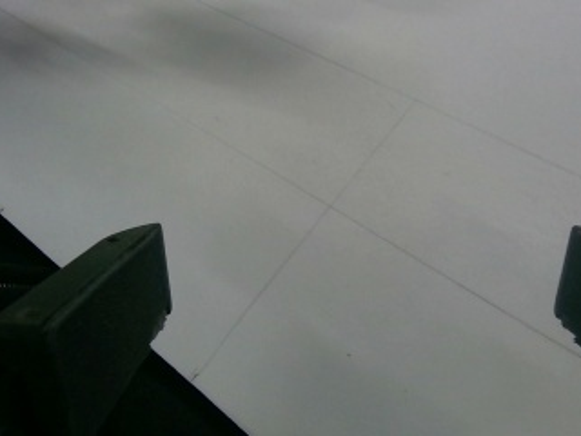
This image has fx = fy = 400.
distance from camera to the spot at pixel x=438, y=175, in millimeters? 216 mm
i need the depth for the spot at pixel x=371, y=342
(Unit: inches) 7.1 in
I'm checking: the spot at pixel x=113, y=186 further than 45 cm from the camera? nope
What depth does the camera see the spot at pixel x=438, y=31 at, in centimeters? 26.8 cm
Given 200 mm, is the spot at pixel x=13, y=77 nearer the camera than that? nope
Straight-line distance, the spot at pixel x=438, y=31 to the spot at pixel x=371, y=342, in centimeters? 21.9 cm
